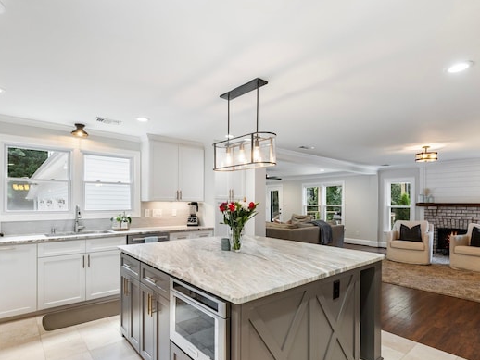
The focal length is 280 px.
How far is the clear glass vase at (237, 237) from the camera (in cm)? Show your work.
Opposite edges: (237, 226), (235, 251)
True span ≈ 24.1 cm
Span in pixels = √((237 - 235)² + (251 - 226)²) = 25 px
Distance = focal length × true span / span in pixels = 280 × 24.1 / 25 = 269.9 cm
